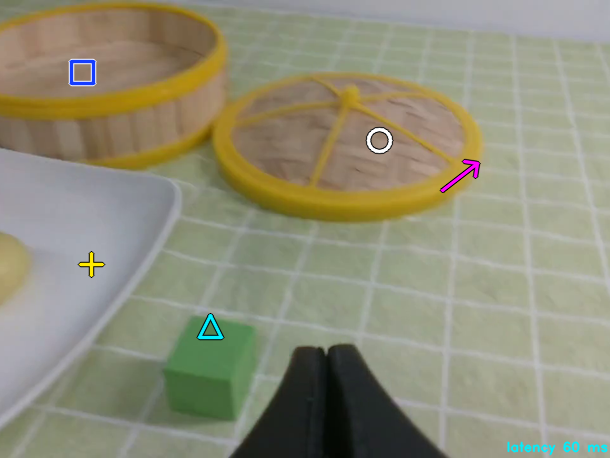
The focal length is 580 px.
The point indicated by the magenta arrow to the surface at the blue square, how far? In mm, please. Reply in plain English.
The point indicated by the magenta arrow and the surface at the blue square sit about 369 mm from each other.
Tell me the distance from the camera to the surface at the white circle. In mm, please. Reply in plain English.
The surface at the white circle is at a depth of 445 mm.
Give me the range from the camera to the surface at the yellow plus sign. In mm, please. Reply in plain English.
The distance from the camera to the surface at the yellow plus sign comes out to 364 mm.
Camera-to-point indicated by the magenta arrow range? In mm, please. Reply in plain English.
From the look of it, the point indicated by the magenta arrow is 451 mm from the camera.
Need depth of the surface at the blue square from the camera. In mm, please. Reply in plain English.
From the look of it, the surface at the blue square is 546 mm from the camera.
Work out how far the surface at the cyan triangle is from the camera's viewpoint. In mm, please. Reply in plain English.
The estimated depth of the surface at the cyan triangle from the camera is 285 mm.
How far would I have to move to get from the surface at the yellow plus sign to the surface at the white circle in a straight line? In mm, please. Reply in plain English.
The surface at the white circle lies at a distance from the surface at the yellow plus sign of about 227 mm.
